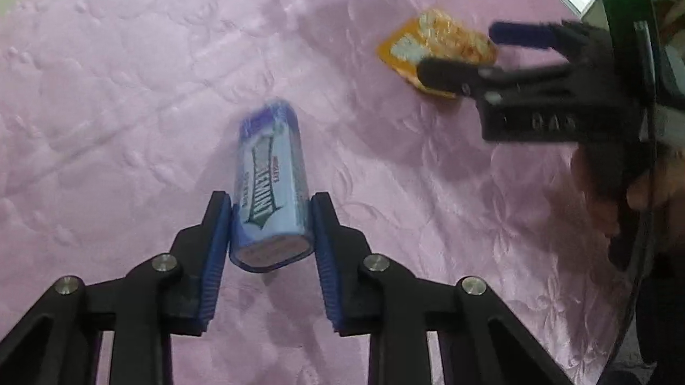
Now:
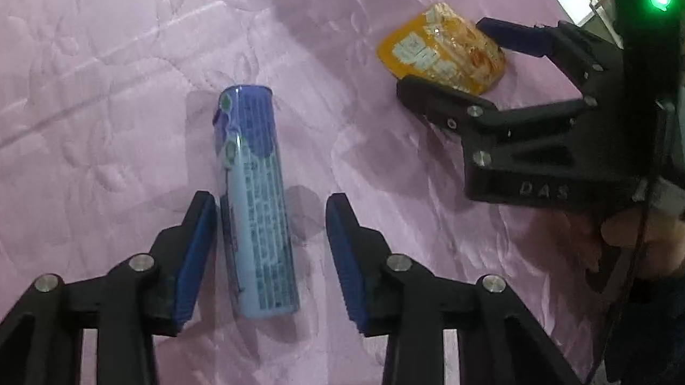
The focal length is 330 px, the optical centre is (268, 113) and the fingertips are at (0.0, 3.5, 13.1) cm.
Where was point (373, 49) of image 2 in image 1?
[369, 53]
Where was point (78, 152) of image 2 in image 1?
[139, 157]
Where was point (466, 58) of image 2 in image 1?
[456, 52]
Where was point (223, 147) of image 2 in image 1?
[249, 145]
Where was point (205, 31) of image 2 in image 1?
[229, 57]
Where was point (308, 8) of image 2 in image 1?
[310, 29]
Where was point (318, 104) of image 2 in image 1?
[325, 103]
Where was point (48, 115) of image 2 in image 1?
[109, 132]
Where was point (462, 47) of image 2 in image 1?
[452, 43]
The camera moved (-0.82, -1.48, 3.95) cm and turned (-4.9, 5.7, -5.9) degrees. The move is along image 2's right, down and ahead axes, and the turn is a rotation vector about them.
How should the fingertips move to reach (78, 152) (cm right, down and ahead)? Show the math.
Same point in image 1: (139, 157)
Lens distortion: too large to triangulate
Estimated depth: about 12.3 cm
Right of the camera: about -8.1 cm
Down from the camera: about 1.7 cm
Offset = (right, down, depth) - fingertips = (-8.1, 1.7, 12.3) - (0.0, 3.5, 13.1) = (-8.1, -1.8, -0.8) cm
If I closed now, would that point be between the fingertips? no
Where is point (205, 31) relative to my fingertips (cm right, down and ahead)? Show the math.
Same point in image 1: (229, 57)
Lens distortion: too large to triangulate
Estimated depth: about 15.7 cm
Right of the camera: about -3.1 cm
Down from the camera: about -4.1 cm
Offset = (right, down, depth) - fingertips = (-3.1, -4.1, 15.7) - (0.0, 3.5, 13.1) = (-3.1, -7.6, 2.6) cm
If I closed now, would that point be between the fingertips? no
